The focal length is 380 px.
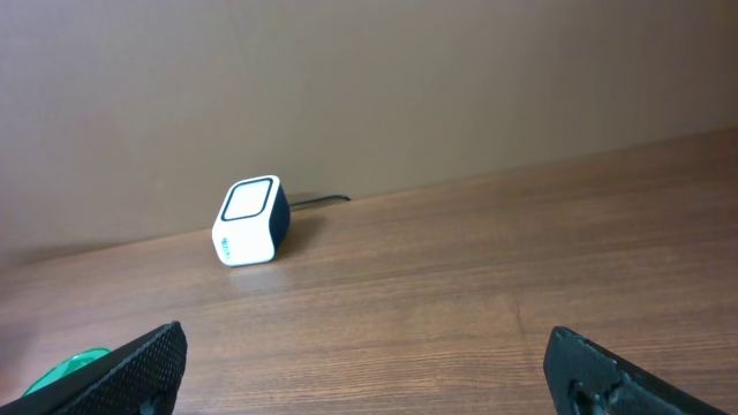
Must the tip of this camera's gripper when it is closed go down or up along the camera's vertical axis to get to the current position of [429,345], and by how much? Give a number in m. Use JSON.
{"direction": "down", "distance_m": 0.086}

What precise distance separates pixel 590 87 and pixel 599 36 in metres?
0.067

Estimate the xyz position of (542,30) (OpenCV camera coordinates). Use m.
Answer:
(0.241, -0.239, 0.505)

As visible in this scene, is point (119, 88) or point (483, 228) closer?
point (483, 228)

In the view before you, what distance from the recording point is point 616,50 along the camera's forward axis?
0.508 m

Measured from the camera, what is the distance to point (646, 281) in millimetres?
326

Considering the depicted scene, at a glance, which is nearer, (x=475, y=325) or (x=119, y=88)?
(x=475, y=325)

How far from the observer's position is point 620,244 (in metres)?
0.376

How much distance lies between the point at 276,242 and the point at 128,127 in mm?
336

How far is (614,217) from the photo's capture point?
1.379ft

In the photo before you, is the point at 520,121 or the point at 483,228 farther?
the point at 520,121

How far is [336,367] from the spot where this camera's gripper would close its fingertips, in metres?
0.258

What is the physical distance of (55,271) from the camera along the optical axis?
69.2cm

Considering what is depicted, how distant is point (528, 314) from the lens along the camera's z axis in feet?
1.072

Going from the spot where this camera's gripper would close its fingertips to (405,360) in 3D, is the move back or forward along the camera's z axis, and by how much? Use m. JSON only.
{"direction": "forward", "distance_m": 0.221}

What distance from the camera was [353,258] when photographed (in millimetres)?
479

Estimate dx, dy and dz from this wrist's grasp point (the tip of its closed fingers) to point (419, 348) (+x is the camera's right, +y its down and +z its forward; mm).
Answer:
(47, 89, 229)

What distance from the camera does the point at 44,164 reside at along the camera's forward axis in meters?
0.665

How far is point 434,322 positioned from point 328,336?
10.4 centimetres

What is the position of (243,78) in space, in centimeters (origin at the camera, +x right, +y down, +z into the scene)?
(-18.6, -19.4, 56.9)

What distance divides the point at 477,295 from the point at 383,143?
1.023 feet

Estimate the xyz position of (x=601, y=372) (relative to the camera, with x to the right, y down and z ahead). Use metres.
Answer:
(0.046, 0.033, 0.073)

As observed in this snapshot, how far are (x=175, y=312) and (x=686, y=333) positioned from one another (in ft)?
1.691

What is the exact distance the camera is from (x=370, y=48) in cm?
53.5

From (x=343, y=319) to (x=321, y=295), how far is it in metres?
0.057

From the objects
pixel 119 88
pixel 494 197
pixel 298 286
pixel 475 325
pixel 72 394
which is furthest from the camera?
pixel 119 88

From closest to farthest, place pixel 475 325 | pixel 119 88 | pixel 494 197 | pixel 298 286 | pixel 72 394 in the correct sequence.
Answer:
1. pixel 72 394
2. pixel 475 325
3. pixel 298 286
4. pixel 494 197
5. pixel 119 88
